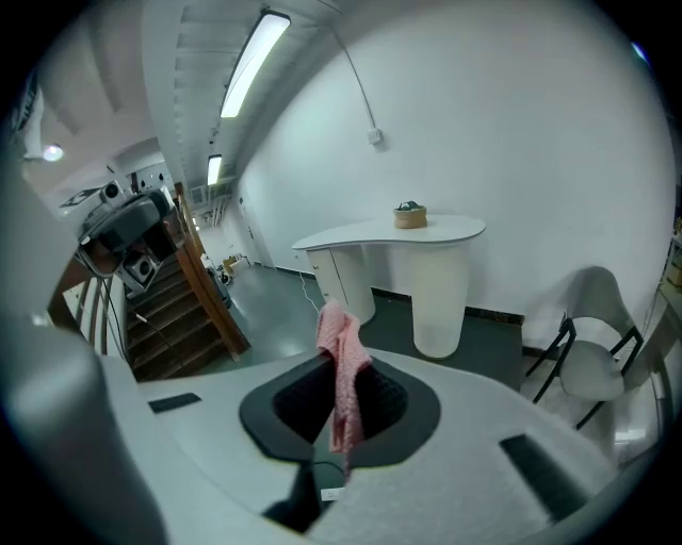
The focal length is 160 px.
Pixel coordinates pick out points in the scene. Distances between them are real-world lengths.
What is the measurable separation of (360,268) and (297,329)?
0.858 m

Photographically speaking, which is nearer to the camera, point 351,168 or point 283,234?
point 351,168

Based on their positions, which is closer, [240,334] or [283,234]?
[240,334]

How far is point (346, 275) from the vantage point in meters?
1.088

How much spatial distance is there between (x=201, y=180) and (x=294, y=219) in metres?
2.980

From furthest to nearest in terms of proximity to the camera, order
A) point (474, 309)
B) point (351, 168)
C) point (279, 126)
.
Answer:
point (279, 126), point (351, 168), point (474, 309)

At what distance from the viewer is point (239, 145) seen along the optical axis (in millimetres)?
2224

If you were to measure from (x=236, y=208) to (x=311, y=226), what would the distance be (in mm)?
3522

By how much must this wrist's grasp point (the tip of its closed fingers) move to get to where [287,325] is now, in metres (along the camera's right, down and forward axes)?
(-0.553, 0.542, 1.426)

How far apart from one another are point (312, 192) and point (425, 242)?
1425 millimetres

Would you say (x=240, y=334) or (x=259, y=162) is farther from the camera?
(x=259, y=162)

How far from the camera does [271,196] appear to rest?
223.7cm

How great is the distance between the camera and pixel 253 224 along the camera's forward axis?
10.961 ft

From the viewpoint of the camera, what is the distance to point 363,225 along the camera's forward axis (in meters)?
1.134

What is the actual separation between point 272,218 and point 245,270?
261.6 centimetres

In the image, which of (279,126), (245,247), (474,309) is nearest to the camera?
(474,309)

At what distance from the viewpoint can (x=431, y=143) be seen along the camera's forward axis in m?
0.735

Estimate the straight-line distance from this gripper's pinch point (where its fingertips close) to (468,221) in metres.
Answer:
0.798

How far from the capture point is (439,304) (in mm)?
666

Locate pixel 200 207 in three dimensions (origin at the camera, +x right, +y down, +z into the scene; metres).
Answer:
(-4.115, -1.755, 3.605)

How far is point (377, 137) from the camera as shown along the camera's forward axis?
0.892 meters

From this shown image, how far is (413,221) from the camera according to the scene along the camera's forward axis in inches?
26.72

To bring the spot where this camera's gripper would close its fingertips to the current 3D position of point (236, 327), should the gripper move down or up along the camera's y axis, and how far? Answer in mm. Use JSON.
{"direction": "down", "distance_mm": 481}

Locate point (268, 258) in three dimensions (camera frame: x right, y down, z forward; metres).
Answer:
(-1.729, -0.210, 3.535)

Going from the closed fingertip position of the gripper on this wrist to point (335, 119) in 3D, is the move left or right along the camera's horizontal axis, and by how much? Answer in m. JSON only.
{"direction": "left", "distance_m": 0.050}

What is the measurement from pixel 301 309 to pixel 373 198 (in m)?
1.365

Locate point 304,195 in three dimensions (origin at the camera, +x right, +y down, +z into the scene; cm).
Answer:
(-43.2, -82.3, 171.3)
